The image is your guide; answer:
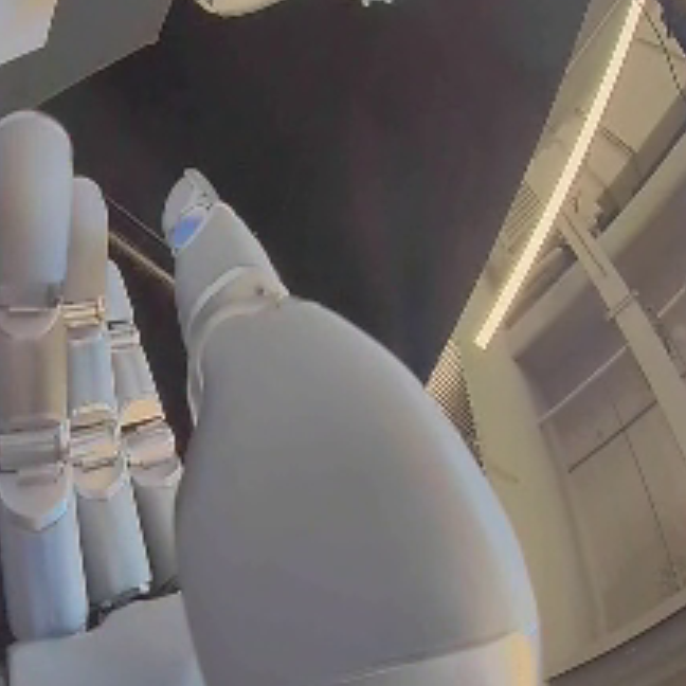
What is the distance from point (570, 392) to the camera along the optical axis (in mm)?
2694

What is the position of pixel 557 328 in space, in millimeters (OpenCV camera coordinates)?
(1586, -78, 3037)

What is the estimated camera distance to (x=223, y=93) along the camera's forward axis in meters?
1.04

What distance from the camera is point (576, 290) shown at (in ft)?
9.92

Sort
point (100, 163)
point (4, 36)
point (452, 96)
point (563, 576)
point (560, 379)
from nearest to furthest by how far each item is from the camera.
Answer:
point (4, 36), point (100, 163), point (452, 96), point (563, 576), point (560, 379)

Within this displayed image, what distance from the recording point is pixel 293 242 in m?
1.26

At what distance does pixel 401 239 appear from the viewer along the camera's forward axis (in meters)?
1.34

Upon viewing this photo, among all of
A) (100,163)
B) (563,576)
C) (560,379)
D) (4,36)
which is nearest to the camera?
(4,36)

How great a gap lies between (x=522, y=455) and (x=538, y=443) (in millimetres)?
333

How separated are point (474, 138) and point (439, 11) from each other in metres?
0.32

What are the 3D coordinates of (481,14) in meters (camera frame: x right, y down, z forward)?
(0.451, -0.764, 1.136)

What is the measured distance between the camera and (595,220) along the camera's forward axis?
3.18 metres

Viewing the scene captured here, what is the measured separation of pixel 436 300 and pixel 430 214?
9.56 inches

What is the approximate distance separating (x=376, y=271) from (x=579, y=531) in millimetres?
1883

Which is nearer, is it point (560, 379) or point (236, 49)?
point (236, 49)

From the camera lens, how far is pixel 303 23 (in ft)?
3.37

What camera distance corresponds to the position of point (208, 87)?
3.301 ft

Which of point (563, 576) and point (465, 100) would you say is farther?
point (563, 576)

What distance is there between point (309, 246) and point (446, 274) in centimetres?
47.2

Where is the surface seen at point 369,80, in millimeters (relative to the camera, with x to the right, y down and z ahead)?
(98, -581, 1131)

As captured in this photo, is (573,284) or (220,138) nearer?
(220,138)

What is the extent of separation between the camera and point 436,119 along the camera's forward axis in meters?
1.22

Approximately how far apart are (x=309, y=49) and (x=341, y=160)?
266 millimetres
